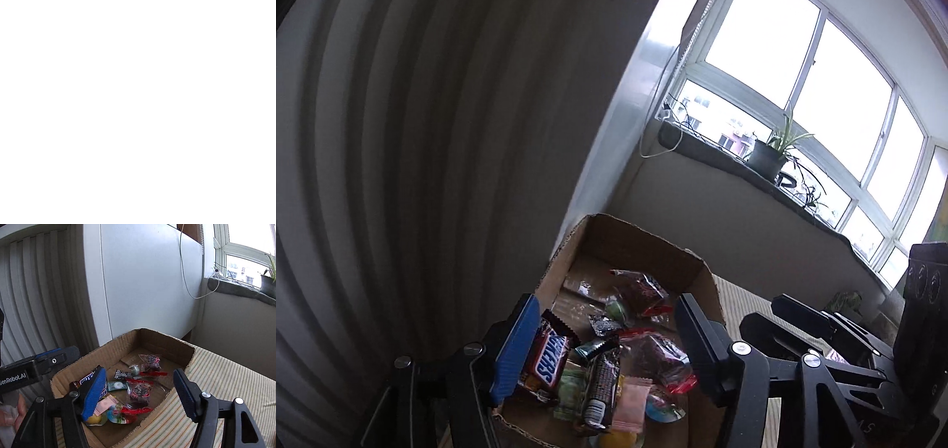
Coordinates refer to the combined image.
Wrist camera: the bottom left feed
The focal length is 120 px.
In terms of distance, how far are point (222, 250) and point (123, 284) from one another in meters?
1.37

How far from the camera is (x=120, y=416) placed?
159 millimetres

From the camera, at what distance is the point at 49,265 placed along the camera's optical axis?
21.6 centimetres

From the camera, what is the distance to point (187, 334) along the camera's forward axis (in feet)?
2.49

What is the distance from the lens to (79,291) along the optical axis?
0.23 m

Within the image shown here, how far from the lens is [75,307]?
0.992 ft

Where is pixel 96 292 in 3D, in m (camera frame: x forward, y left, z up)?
(0.215, 0.078, 0.083)

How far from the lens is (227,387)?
207 mm

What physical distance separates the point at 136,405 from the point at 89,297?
204 millimetres

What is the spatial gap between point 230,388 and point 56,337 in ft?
1.56

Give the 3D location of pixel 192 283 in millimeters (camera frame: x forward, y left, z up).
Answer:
(516, -260, 253)

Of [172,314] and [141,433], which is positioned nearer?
[141,433]

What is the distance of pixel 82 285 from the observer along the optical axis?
208mm

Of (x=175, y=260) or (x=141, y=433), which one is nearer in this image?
(x=141, y=433)

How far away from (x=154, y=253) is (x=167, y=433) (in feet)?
1.36

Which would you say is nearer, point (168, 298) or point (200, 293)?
point (168, 298)

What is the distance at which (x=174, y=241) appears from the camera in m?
0.33
